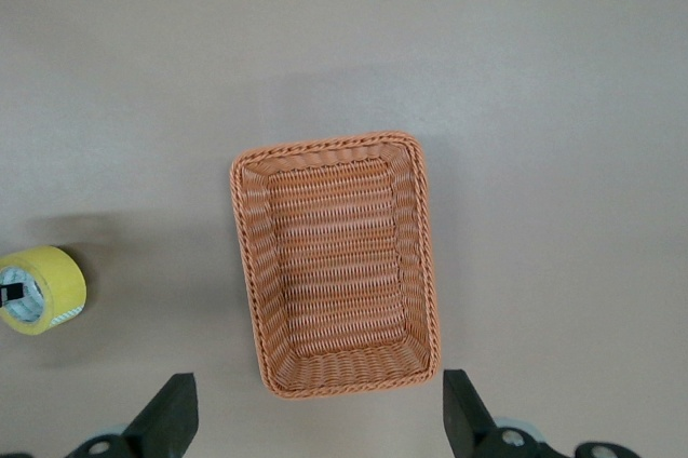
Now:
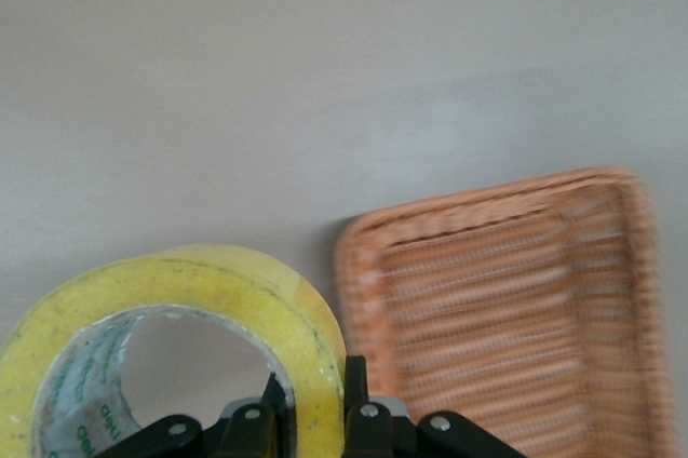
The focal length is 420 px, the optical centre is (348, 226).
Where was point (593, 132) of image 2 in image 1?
[413, 106]
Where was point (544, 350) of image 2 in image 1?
[370, 246]
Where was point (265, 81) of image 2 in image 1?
[201, 65]
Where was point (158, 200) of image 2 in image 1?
[138, 133]
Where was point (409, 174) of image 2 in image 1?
[287, 127]
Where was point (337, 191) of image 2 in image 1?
[241, 135]
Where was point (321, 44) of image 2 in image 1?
[235, 44]
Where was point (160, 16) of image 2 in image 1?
[142, 25]
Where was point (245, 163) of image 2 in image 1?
[188, 115]
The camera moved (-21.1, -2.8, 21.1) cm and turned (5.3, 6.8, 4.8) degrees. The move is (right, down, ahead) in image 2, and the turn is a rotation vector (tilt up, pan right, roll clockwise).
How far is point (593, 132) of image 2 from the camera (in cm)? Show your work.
In image 1: (413, 106)
Lens distortion: small
With the camera's turn undone = (413, 106) rotated by (-5.3, -6.8, -4.8) degrees = (353, 145)
Parallax in x = 353 - 593 = -240 px
Pixels from centre = 353 - 348 = 5 px
Depth = (focal length * move right - pixels from centre * move ahead) / parallax = (420 * (-21.1) - 5 * 21.1) / (-240) = (-8862 - 105.5) / (-240) = -8967.5 / (-240) = 37.4 cm
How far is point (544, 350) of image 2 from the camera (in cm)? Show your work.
In image 1: (370, 246)
Lens distortion: small
With the camera's turn undone = (370, 246) rotated by (-5.3, -6.8, -4.8) degrees = (323, 285)
Parallax in x = 323 - 544 = -221 px
Pixels from centre = 323 - 348 = -25 px
Depth = (focal length * move right - pixels from centre * move ahead) / parallax = (420 * (-21.1) - (-25) * 21.1) / (-221) = (-8862 - (-527.5)) / (-221) = -8334.5 / (-221) = 37.7 cm
